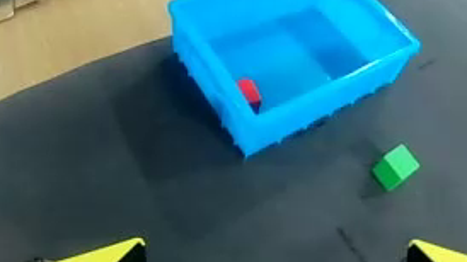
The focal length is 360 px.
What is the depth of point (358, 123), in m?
0.383
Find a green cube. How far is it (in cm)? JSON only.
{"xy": [397, 165], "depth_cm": 32.7}
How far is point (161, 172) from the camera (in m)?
0.311
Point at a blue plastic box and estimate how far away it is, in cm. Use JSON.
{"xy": [302, 31], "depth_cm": 44.6}
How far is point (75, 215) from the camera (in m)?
0.270
